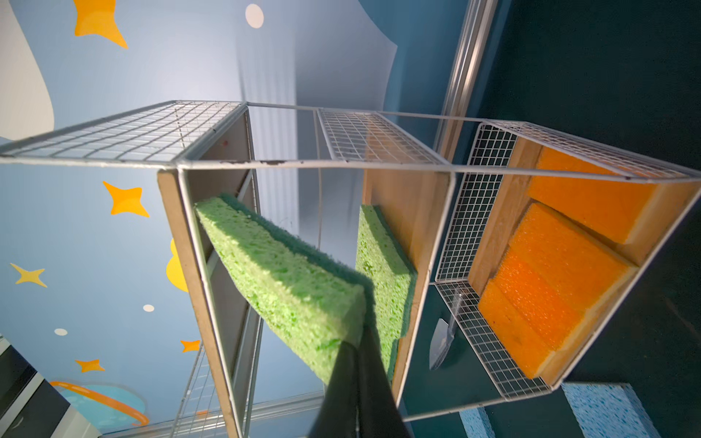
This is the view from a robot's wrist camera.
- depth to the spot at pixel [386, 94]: 17 inches
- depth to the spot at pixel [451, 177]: 6 inches
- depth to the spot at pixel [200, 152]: 6 inches
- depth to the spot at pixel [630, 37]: 10 inches
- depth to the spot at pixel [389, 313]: 8 inches
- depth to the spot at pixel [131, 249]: 18 inches
